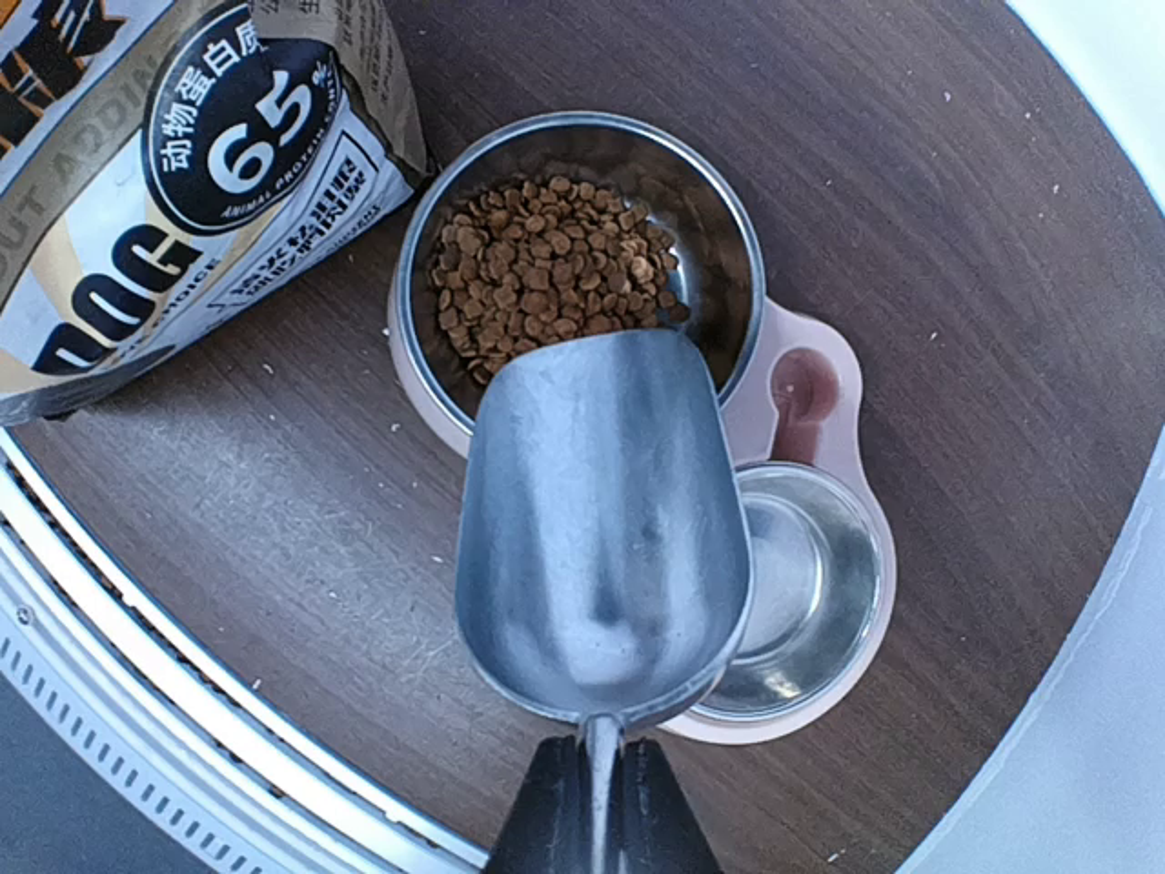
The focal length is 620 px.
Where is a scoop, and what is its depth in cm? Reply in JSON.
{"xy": [605, 565], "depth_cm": 10.7}
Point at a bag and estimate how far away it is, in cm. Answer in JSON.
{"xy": [195, 150], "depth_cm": 12.3}
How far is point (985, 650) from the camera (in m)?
0.330
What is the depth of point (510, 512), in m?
0.116
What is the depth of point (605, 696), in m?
0.096
